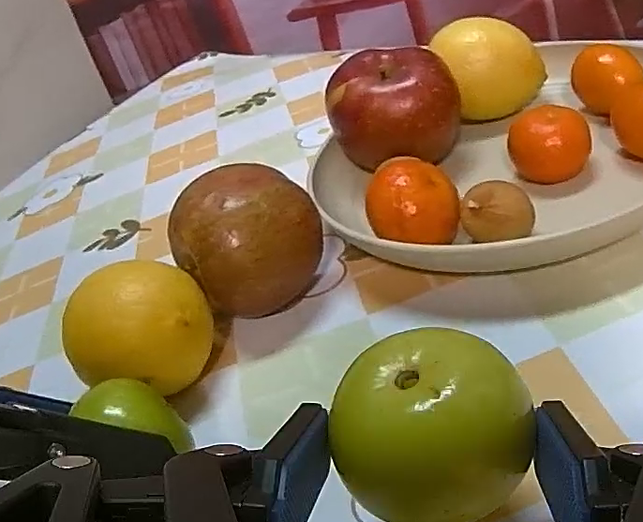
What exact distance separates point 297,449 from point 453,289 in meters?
0.160

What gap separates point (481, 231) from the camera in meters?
0.256

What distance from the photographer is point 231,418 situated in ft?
0.819

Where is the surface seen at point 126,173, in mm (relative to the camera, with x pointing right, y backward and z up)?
(-144, -498, 63)

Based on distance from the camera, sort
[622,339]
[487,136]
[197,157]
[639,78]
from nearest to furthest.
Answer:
[622,339], [639,78], [487,136], [197,157]

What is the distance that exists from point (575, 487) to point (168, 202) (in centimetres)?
36.5

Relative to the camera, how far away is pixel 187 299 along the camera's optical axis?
0.256 metres

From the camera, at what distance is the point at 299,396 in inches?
9.74

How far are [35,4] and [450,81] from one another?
106.7 centimetres

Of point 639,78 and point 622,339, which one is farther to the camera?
point 639,78

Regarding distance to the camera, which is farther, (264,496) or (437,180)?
(437,180)

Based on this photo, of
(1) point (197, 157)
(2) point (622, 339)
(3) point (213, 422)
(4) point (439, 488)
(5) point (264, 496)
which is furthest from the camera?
(1) point (197, 157)

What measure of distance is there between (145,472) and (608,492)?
0.137m

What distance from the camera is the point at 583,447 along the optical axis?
4.03 inches

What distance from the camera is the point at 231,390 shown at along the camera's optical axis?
26.2 cm

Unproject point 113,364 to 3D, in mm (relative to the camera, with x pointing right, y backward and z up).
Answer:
(-75, -243, -37)

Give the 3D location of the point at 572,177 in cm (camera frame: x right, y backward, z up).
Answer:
(10.8, -28.8, 3.6)

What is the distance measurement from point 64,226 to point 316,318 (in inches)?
10.01

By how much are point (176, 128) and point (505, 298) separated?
36.3 cm

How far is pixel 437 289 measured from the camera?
0.267 metres

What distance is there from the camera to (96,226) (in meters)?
0.439

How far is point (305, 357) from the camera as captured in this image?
0.264 metres

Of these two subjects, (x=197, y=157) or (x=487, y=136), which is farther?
(x=197, y=157)
